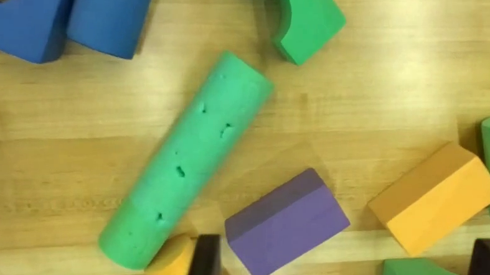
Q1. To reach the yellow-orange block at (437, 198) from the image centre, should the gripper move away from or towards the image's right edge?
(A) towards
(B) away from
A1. (A)

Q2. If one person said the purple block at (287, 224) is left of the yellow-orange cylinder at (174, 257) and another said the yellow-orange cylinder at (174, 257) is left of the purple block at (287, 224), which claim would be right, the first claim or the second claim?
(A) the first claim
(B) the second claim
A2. (B)

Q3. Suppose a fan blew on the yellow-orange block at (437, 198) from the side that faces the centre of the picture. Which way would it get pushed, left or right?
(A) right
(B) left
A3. (A)

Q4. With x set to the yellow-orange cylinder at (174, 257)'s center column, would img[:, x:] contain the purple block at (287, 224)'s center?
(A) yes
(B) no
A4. (A)

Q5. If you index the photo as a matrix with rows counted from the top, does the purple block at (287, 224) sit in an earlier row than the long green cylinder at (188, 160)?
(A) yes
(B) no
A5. (B)

